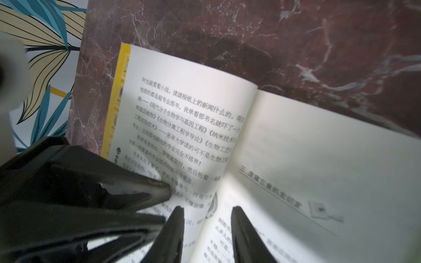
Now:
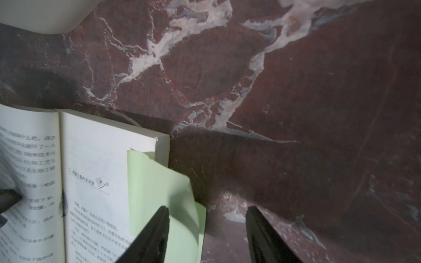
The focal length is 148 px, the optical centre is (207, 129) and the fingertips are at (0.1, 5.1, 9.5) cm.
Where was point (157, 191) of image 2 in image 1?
out of view
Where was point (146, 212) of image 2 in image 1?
out of view
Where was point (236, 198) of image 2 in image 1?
out of view
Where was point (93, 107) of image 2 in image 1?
[308, 95]
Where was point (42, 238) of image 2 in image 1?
[188, 244]
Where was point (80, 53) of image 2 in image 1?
[312, 19]
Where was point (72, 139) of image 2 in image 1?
[266, 129]
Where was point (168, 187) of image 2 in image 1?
out of view
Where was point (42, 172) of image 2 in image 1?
[218, 162]
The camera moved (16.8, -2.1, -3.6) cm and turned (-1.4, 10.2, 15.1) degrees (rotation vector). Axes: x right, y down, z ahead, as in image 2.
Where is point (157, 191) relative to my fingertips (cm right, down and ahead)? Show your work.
Same point in image 1: out of view, so can't triangulate
Depth by eye ≈ 11.1 cm
Right of the camera ≈ -3.7 cm
Down from the camera ≈ 4.3 cm
From the fingertips = (right, down, depth) - fingertips = (-3.7, 4.3, 11.1) - (0.1, 5.1, 9.5) = (-3.8, -0.8, 1.6) cm
Is that point where the fingertips would close? no
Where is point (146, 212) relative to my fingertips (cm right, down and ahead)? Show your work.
Same point in image 1: out of view, so can't triangulate
Depth by eye ≈ 12.2 cm
Right of the camera ≈ -5.0 cm
Down from the camera ≈ 6.4 cm
From the fingertips = (right, down, depth) - fingertips = (-5.0, 6.4, 12.2) - (0.1, 5.1, 9.5) = (-5.1, 1.3, 2.7) cm
Is that point where the fingertips would close? no
